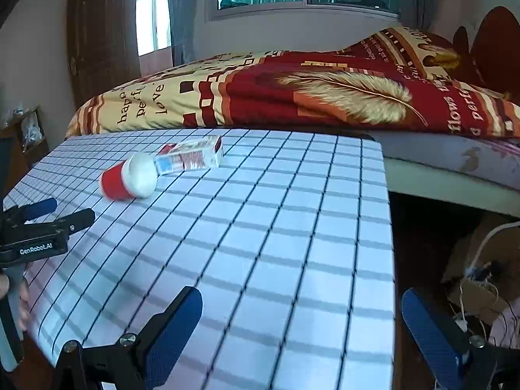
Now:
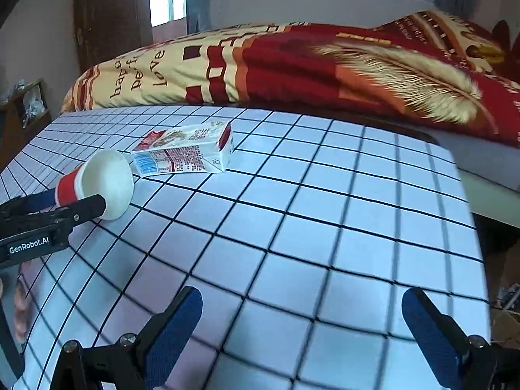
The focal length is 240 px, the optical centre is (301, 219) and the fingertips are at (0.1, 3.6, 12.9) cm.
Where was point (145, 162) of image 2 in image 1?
[164, 163]
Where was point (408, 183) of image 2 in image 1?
[339, 171]
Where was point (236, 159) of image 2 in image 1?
[225, 160]
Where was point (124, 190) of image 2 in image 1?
[149, 184]
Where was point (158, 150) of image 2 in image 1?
[174, 154]
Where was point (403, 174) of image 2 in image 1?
[336, 161]
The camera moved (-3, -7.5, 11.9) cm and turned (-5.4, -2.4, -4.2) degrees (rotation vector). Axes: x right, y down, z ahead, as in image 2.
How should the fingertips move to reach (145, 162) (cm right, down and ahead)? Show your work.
In image 1: (164, 163)
Lens distortion: noticeable, but triangulation still works here
Corrected for the turn = (164, 163) rotated by (5.4, 2.4, 4.2) degrees = (179, 130)
Shift in x = 179 - 145 = 34 px
Pixels from centre = 179 - 301 = -122 px
Depth = (focal length * move right - pixels from centre * move ahead) / shift = (240 * (-3) - (-122) * 11.9) / 34 = (-720 - (-1451.8)) / 34 = 731.8 / 34 = 21.5 cm
Right of the camera ≈ -17.0 cm
Down from the camera ≈ -6.3 cm
From the fingertips = (right, down, depth) - fingertips = (-17.0, -6.3, 21.5) - (0.1, 3.6, 12.9) = (-17.1, -9.9, 8.6) cm
Is that point where the fingertips would close? no
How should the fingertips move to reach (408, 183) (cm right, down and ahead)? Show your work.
In image 1: (339, 171)
Lens distortion: too large to triangulate
Estimated depth ≈ 22.6 cm
Right of the camera ≈ 11.0 cm
Down from the camera ≈ -3.7 cm
From the fingertips = (right, down, depth) - fingertips = (11.0, -3.7, 22.6) - (0.1, 3.6, 12.9) = (10.9, -7.3, 9.7) cm
Is that point where the fingertips would close? no
